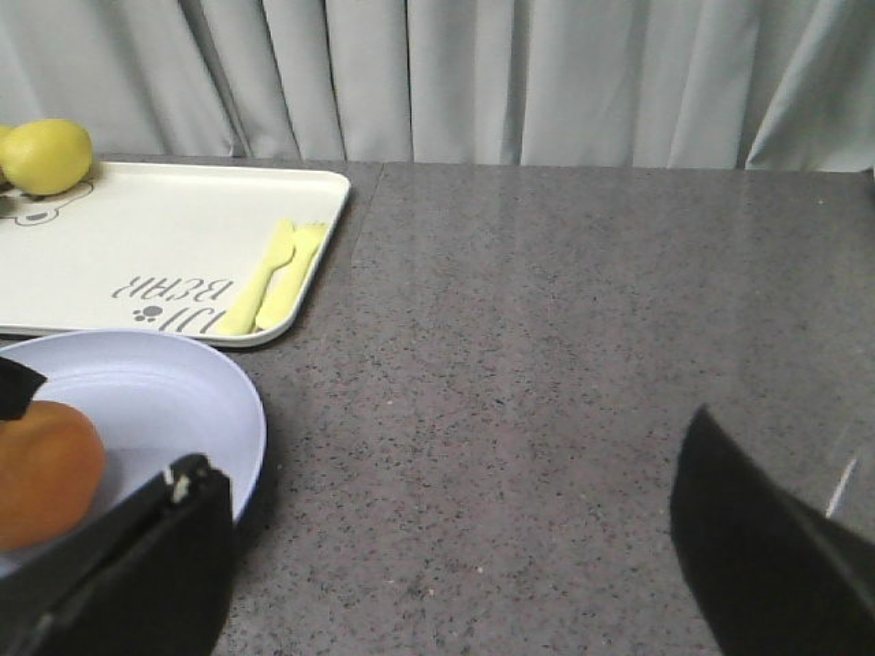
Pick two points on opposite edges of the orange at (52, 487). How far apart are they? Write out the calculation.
True size ≈ 6.3 cm
Edges: (52, 402), (52, 537)
Size in pixels = 537 - 402 = 135 px
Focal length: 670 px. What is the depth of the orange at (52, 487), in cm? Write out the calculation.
Depth = focal length · true size / size in pixels = 670 · 6.3 / 135 = 31.3 cm
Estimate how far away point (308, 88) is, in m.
0.672
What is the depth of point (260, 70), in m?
0.664
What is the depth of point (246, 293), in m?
0.501
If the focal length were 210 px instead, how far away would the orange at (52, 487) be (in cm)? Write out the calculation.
Depth = focal length · true size / size in pixels = 210 · 6.3 / 135 = 9.8 cm
